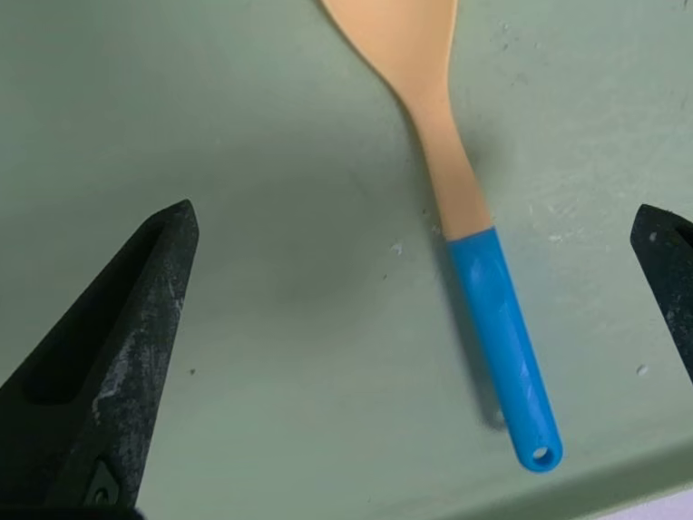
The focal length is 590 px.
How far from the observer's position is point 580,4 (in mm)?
161

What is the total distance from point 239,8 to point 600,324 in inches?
5.73

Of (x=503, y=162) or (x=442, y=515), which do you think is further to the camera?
(x=442, y=515)

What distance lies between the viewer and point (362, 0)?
156 millimetres

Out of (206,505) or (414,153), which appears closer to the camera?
(414,153)

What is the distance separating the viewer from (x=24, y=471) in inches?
2.65

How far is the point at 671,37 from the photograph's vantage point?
0.533 ft

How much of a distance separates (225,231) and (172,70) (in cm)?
4.9

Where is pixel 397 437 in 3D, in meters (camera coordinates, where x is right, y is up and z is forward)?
(0.017, -0.059, 0.195)

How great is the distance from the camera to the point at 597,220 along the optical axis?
176mm

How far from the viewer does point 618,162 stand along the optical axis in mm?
172

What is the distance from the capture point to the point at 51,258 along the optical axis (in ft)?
0.60

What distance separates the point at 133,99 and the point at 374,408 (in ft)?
0.39

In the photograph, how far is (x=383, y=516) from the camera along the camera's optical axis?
0.20 m

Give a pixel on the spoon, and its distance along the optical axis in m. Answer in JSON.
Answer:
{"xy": [510, 337], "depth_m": 0.168}

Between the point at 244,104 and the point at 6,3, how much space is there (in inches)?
2.78

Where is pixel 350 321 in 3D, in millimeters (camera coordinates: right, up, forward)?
(2, -19, 185)
